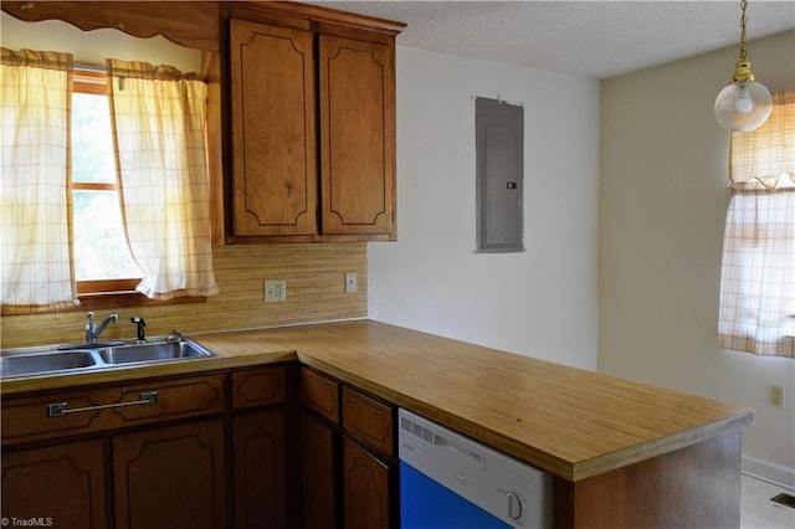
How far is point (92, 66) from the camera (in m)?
2.597
